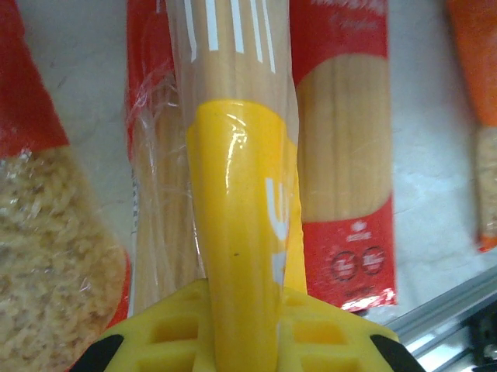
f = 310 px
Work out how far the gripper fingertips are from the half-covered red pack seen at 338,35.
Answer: 18.0 centimeters
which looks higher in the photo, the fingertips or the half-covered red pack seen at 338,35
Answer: the half-covered red pack seen at 338,35
